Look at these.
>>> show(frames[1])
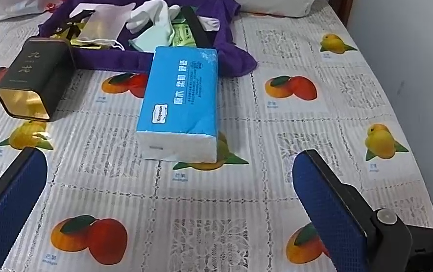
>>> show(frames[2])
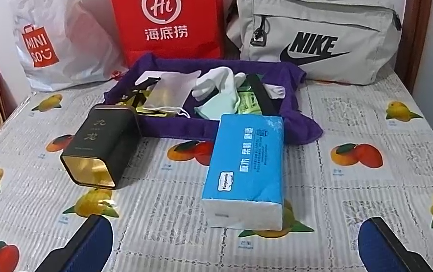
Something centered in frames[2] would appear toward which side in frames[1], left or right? left
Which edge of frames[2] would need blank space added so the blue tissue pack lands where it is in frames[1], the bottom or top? bottom
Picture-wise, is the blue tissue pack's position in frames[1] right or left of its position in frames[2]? left
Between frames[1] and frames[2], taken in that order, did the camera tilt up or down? up
